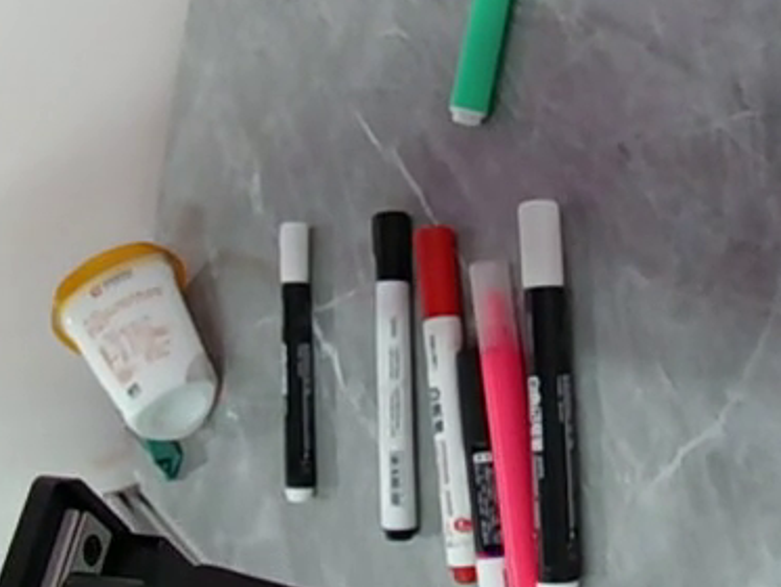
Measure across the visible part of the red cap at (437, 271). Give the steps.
Physical size ≈ 3.8 cm
Endpoints: (434, 226), (441, 318)
Size in pixels = √((441 − 434)² + (318 − 226)²) = 92 px
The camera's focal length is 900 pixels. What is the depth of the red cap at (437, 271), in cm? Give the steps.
Depth = focal length × physical size ÷ size in pixels = 900 × 3.8 ÷ 92 = 37.2 cm
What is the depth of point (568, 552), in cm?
30.1
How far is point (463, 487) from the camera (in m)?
0.34
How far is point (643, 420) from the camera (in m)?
0.29
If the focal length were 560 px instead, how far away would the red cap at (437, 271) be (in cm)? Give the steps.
Depth = focal length × physical size ÷ size in pixels = 560 × 3.8 ÷ 92 = 23.1 cm
